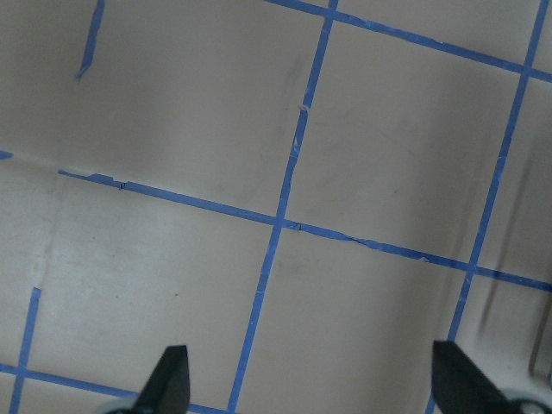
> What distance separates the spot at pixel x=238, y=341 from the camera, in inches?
18.4
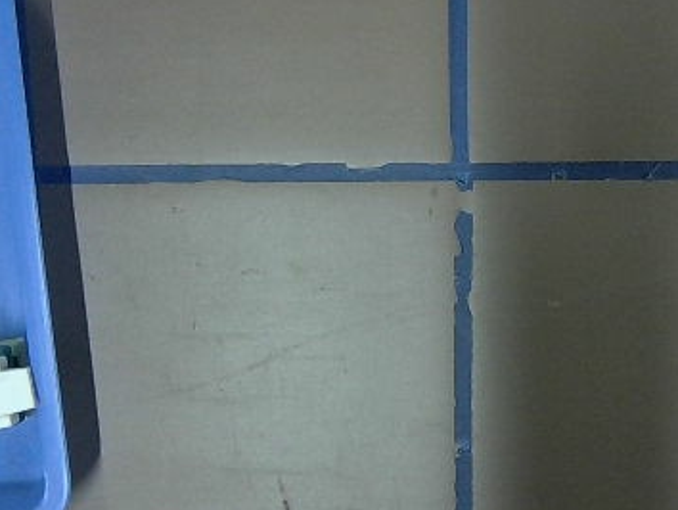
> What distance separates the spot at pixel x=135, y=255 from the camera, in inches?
20.1
